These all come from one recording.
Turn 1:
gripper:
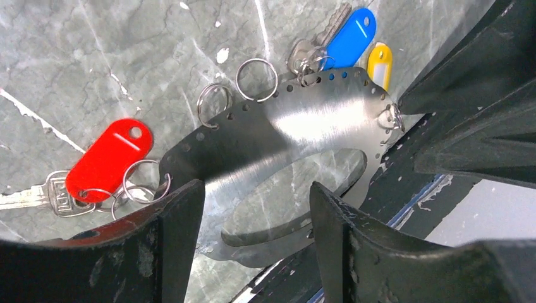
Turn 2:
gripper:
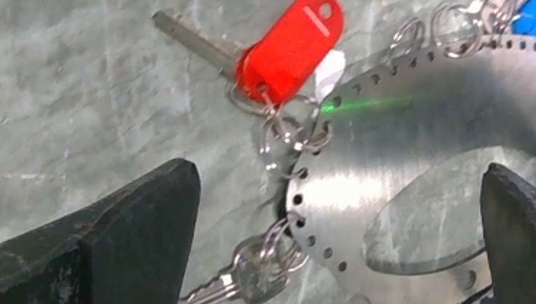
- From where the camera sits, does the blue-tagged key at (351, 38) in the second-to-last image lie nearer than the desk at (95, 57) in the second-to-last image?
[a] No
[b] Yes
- [a] No
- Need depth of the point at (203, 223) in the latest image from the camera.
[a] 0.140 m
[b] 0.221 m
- [b] 0.221 m
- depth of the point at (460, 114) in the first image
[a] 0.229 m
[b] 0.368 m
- [a] 0.229 m
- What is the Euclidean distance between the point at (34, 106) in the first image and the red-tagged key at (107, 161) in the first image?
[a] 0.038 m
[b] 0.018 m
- [a] 0.038 m
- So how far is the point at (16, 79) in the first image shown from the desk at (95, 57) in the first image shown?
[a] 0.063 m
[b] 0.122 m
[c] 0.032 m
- [c] 0.032 m
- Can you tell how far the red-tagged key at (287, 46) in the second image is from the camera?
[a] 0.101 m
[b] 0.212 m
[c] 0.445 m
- [b] 0.212 m
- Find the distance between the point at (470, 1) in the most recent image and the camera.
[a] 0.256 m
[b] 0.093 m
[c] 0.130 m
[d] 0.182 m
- [a] 0.256 m
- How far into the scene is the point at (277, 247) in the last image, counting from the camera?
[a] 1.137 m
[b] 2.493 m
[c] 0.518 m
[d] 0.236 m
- [d] 0.236 m
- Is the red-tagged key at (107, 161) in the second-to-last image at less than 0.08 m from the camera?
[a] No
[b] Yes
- [a] No
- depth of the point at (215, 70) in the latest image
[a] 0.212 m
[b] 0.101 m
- [a] 0.212 m
